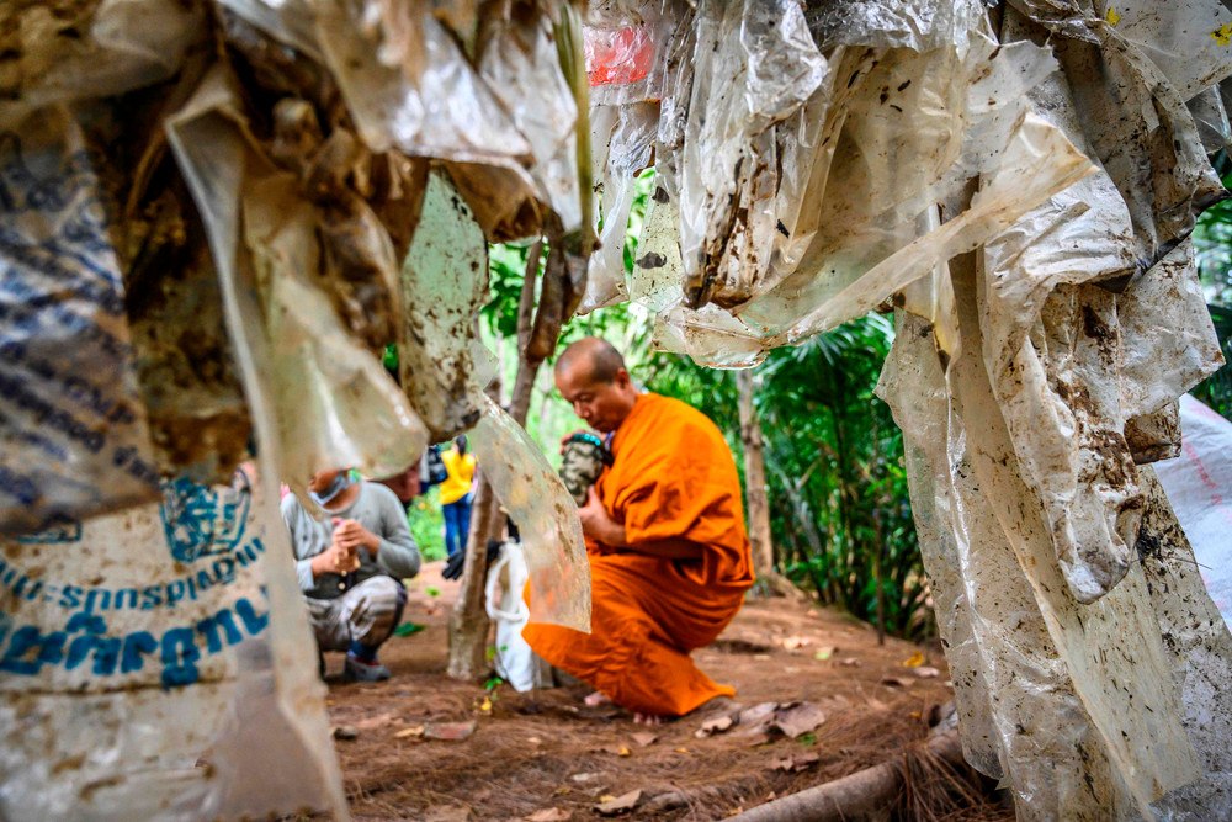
Looking at this picture, how long is the white plastic bag at pixel (514, 621)? about 0.37 m
